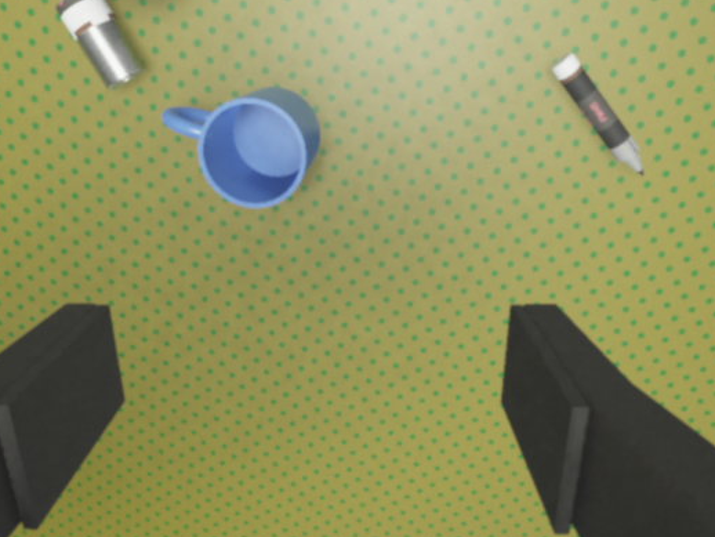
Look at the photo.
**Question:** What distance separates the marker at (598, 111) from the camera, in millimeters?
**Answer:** 422

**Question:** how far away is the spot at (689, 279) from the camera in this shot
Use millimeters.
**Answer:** 483

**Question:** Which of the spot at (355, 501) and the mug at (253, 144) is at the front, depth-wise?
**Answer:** mug at (253, 144)

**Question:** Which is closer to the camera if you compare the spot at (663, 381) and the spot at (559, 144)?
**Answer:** spot at (559, 144)

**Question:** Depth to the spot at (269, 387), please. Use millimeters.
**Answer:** 544

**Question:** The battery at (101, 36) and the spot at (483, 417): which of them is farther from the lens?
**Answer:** spot at (483, 417)

